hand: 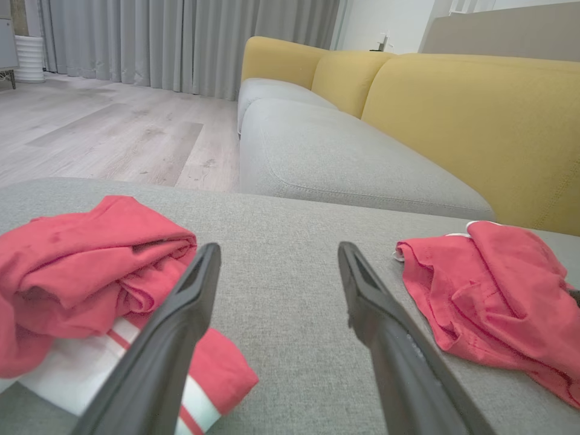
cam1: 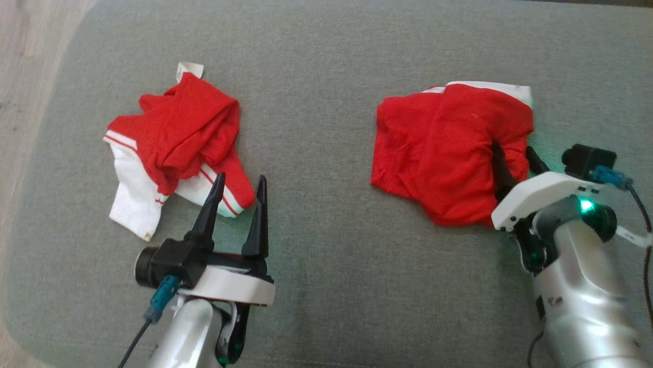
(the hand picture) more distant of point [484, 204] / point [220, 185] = point [220, 185]
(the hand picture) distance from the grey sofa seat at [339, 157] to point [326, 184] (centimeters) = 13
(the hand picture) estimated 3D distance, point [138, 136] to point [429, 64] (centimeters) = 151
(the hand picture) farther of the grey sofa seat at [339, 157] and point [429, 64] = point [429, 64]
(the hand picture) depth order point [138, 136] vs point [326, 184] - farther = point [138, 136]
